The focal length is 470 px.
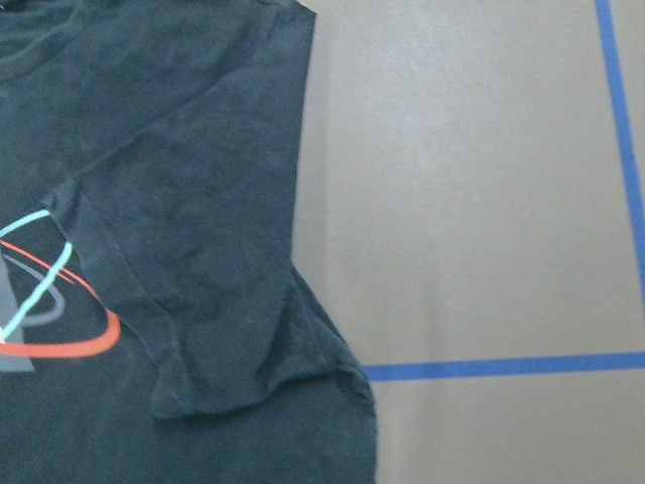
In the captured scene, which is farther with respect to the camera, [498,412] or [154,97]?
[154,97]

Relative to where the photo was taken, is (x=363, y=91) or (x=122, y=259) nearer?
(x=122, y=259)

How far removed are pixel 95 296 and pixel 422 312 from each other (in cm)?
20.6

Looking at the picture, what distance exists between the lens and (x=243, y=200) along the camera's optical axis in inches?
11.67

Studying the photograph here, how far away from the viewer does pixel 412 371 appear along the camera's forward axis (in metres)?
0.28

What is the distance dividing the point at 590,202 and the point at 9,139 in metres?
0.39

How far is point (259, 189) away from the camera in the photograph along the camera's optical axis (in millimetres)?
297

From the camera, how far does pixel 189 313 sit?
0.28m

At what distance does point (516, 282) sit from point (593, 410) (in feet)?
0.28

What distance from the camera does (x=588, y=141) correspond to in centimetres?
30.5

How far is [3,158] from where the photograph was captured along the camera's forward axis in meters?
0.32

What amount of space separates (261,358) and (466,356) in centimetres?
12.3

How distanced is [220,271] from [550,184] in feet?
0.71

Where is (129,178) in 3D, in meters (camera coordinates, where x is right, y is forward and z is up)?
(-0.129, 0.309, 0.041)

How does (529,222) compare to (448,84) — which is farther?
(448,84)

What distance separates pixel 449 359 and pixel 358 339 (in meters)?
0.06

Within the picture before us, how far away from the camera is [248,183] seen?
299 mm

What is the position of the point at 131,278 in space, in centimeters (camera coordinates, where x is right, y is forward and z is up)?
(-12.1, 29.4, -2.4)

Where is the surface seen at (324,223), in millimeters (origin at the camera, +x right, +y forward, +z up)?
(0, 302, 11)

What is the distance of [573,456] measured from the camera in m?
0.27

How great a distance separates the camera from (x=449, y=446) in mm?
272
